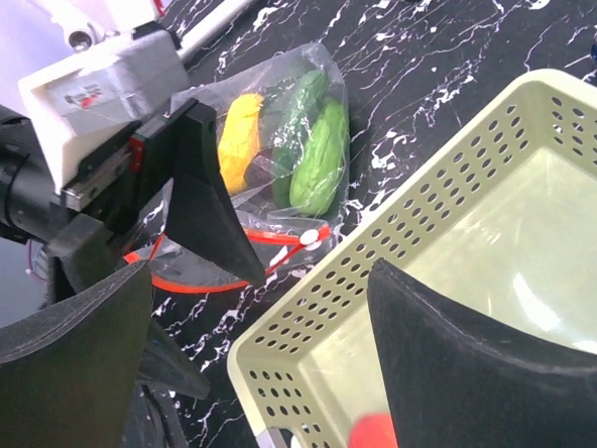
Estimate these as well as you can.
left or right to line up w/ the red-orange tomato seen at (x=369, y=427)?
right

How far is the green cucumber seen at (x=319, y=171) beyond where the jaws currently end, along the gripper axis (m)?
0.203

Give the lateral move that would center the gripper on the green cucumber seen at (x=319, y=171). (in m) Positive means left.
-0.054

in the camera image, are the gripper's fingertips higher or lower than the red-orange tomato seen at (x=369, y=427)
higher

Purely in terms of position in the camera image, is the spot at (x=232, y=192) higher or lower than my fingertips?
higher

